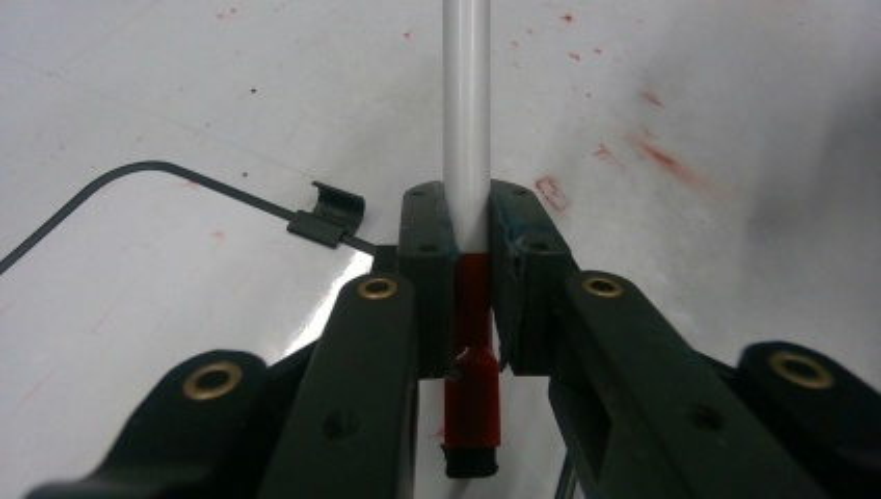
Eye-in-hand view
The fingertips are 2.6 cm off the table.
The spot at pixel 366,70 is 0.0 cm above the table.
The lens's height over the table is 11.3 cm.
